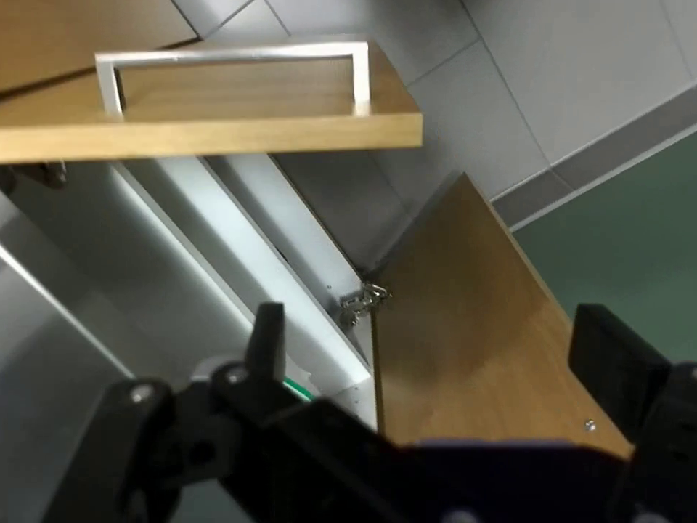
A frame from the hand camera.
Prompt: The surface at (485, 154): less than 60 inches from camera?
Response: Yes

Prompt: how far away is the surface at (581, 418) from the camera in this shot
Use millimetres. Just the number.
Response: 478

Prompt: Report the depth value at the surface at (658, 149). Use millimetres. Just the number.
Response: 983

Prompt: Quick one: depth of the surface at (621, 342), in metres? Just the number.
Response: 0.137

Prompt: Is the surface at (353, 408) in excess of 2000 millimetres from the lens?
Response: No

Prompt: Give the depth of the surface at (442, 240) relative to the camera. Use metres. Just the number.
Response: 0.980

